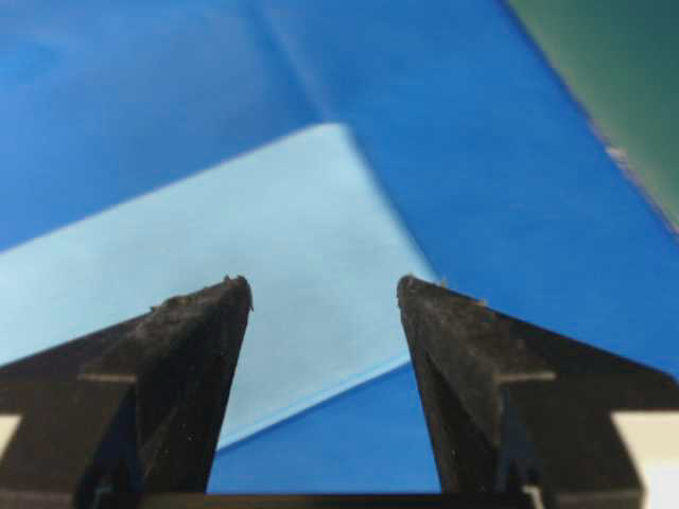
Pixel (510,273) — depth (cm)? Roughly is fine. Somewhere near 37cm.
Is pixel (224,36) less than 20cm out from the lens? no
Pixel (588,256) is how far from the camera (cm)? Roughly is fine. Close to 37cm.
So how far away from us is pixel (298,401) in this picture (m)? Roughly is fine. I'd say 0.34m.
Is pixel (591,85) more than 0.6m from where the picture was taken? no
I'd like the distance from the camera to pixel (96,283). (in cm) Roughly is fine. Somewhere near 36cm.
